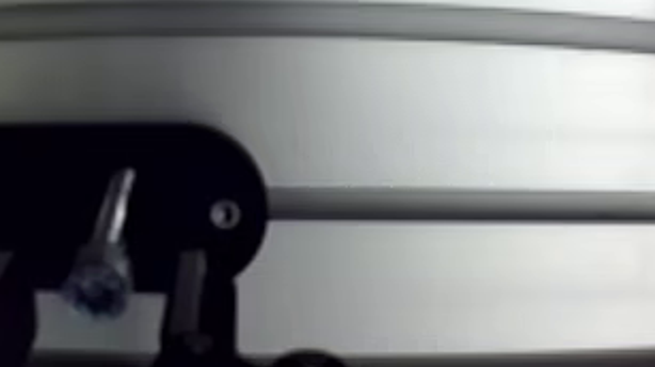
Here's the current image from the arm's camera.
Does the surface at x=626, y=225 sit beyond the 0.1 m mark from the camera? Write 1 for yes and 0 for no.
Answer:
1
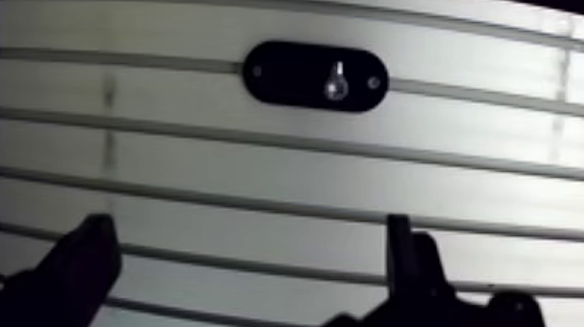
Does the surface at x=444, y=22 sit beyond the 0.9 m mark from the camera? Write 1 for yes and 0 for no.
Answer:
0
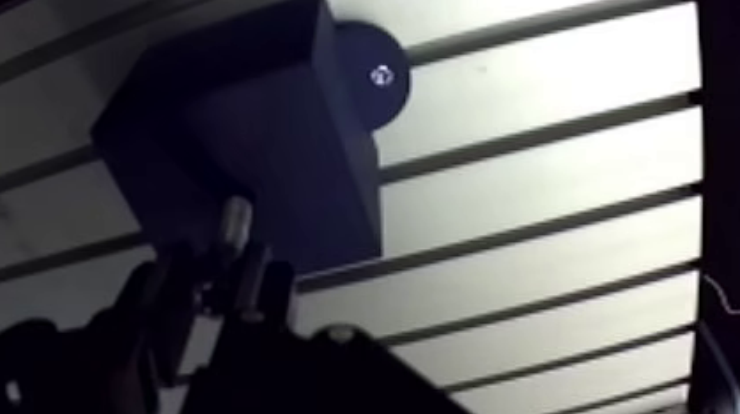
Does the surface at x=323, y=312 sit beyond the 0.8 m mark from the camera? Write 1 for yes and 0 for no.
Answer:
0
